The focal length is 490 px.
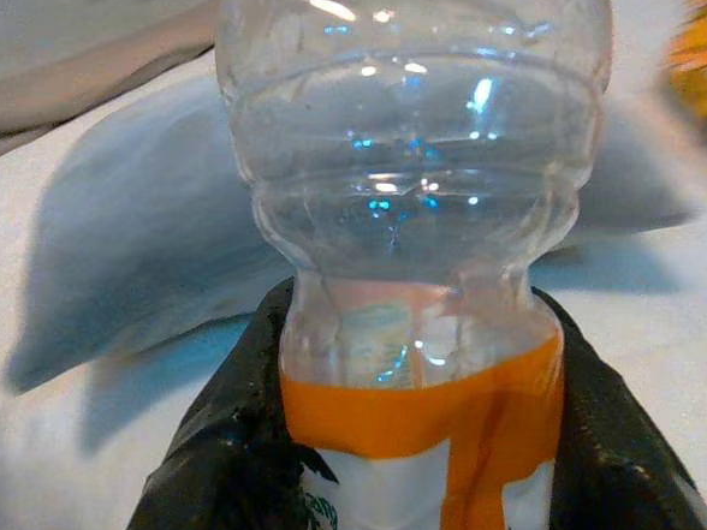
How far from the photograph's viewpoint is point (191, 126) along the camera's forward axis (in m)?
0.281

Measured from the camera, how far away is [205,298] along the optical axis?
0.951 ft

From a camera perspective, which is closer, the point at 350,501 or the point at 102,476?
the point at 350,501

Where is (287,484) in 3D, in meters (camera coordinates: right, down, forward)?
(-0.008, 0.028, 0.062)

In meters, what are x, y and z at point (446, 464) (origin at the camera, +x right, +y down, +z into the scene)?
(0.011, 0.024, 0.059)

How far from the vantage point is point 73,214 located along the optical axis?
0.268 m

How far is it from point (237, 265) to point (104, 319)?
0.080m

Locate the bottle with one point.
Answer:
[417,278]

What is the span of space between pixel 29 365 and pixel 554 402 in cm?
29.0

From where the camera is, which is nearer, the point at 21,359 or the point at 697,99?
the point at 21,359

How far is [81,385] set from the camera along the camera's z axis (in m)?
0.338

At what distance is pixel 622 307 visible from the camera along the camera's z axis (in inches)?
11.97

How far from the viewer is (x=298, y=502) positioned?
0.064 meters

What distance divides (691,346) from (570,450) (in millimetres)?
276

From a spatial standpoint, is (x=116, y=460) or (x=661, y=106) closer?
(x=116, y=460)

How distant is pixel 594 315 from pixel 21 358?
13.17 inches

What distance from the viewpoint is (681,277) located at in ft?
1.029

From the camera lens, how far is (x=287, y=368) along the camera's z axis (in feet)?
0.220
